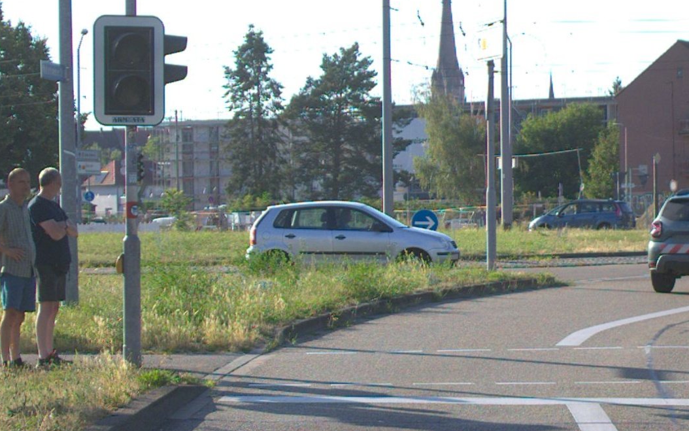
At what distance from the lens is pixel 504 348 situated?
22875 mm

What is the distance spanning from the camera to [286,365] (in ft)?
68.1

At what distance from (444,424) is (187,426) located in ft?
5.74

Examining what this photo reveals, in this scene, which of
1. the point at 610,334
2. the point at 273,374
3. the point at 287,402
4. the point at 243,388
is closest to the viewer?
the point at 287,402

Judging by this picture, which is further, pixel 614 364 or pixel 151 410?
pixel 614 364

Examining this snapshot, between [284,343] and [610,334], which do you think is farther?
[610,334]

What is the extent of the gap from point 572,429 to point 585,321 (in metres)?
12.8

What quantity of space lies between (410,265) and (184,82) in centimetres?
1553

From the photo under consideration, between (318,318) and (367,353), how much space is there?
3.59 metres

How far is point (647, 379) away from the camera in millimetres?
19064

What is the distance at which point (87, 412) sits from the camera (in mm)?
14198

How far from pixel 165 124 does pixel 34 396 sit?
5.39 m

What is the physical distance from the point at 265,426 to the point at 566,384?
4154 mm

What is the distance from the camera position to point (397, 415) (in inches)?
625

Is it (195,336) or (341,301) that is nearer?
(195,336)

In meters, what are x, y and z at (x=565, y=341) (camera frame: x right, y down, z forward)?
(2.34, 1.33, 23.76)

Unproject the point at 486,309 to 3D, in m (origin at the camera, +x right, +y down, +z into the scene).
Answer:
(1.91, 1.25, 30.08)

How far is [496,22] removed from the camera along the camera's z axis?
38106mm

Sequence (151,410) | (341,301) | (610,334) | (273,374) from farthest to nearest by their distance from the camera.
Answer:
(341,301)
(610,334)
(273,374)
(151,410)

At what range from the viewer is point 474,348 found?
22946 millimetres

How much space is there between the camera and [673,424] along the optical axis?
15.3m

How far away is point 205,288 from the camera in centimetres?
2783

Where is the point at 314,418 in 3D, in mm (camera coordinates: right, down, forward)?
(-213, 1431, 15877)
